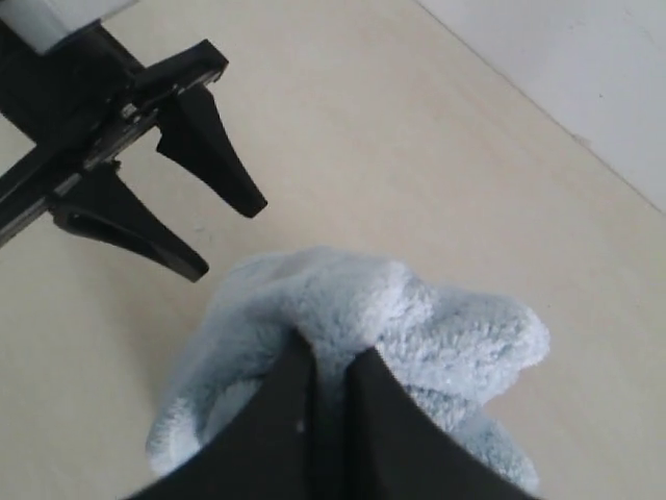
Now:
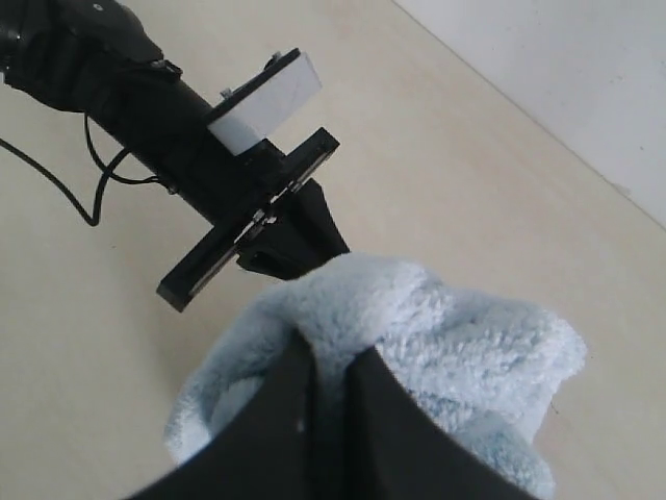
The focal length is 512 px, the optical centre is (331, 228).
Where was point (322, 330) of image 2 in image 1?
moved
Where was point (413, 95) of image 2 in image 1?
[373, 45]
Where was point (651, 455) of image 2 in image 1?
[606, 400]
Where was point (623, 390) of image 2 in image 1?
[579, 338]
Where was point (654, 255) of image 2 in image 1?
[611, 206]
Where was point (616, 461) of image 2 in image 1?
[572, 407]
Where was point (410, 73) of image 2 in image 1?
[370, 22]
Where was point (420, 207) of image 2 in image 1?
[381, 163]
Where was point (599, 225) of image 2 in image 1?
[559, 177]
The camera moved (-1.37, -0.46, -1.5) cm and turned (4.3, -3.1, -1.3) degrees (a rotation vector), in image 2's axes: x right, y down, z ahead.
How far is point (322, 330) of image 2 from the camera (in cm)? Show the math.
Same point in image 1: it moved, so can't triangulate
Depth ≈ 10.8 cm
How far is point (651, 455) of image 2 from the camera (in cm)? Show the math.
Same point in image 1: (606, 400)
Lens distortion: small
With the camera's turn undone = (606, 400) rotated by (-4.3, 3.1, 1.3) degrees = (647, 457)
Shift in x = 647 − 651 = -4 px, too small to triangulate
Depth ≈ 45.3 cm
